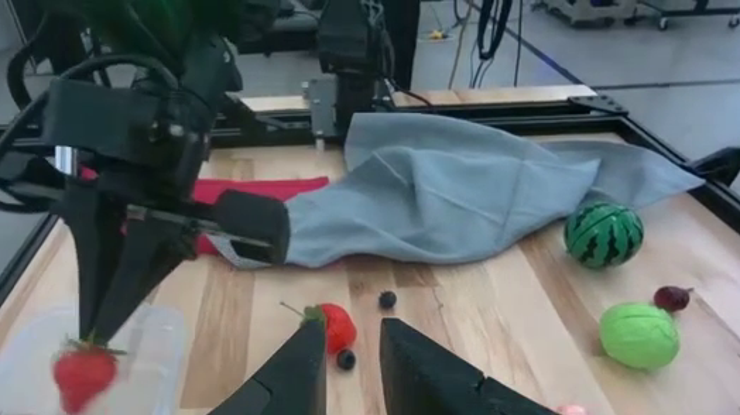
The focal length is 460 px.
<question>With pixel x growing to the right, is the x of the red fruit seen at (x=86, y=362) minus the x of the bright green ball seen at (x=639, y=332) positive or negative?
(a) negative
(b) positive</question>
<answer>a</answer>
<question>If this photo were rotated 90 degrees clockwise, would the bright green ball be below or above the red fruit seen at (x=86, y=362)?
(a) above
(b) below</question>
<answer>b</answer>
<question>If the camera fired its flash, would the red fruit seen at (x=86, y=362) catch more of that light than the green fruit seen at (x=605, y=227)?
(a) no
(b) yes</question>
<answer>b</answer>
<question>If the green fruit seen at (x=605, y=227) were slid sideways to the farther side edge of the photo, which edge would it reach, left or right?
(a) right
(b) left</question>
<answer>b</answer>
<question>Tapping the green fruit seen at (x=605, y=227) on its right edge sends it which way, away from the centre or toward the centre of the image?
(a) toward the centre
(b) away from the centre</question>
<answer>a</answer>
